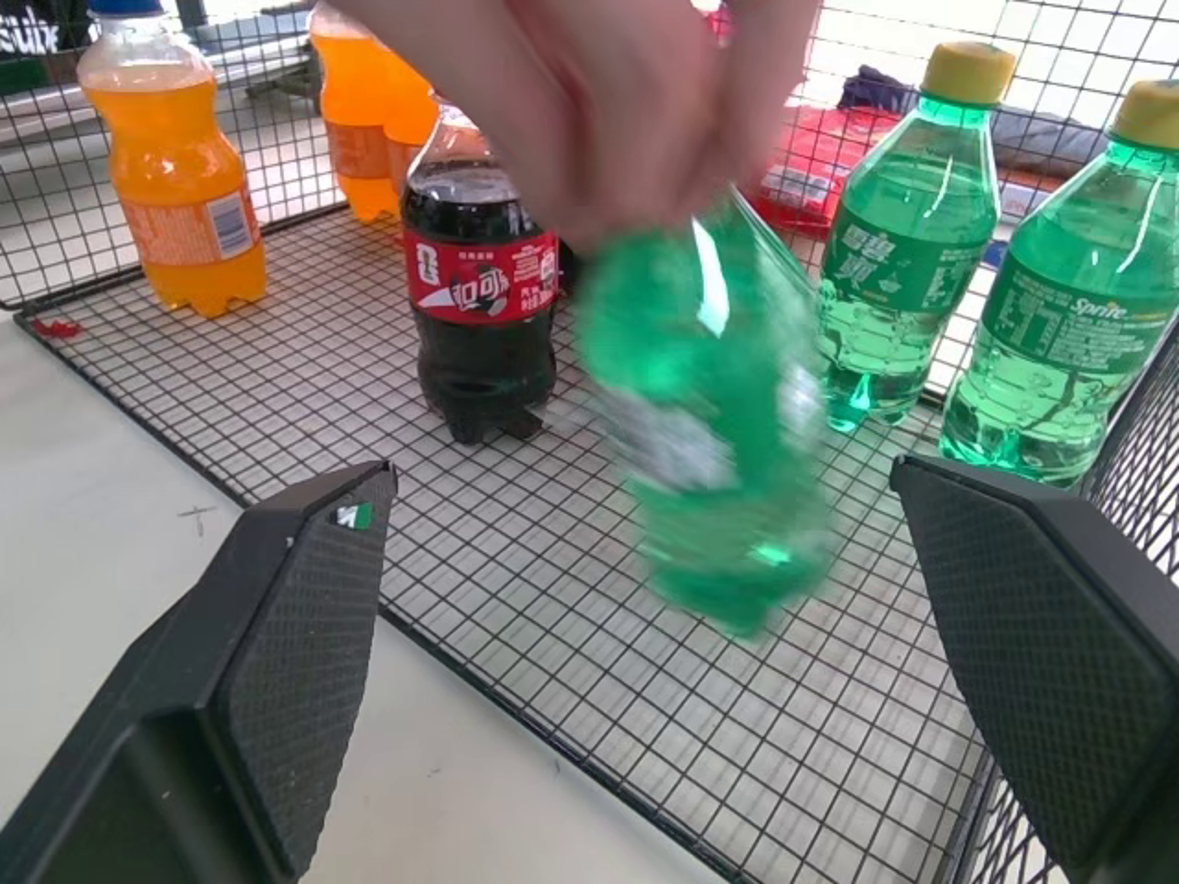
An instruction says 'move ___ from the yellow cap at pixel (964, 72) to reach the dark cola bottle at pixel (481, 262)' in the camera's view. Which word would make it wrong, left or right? right
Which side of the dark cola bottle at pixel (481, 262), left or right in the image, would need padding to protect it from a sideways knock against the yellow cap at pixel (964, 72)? right
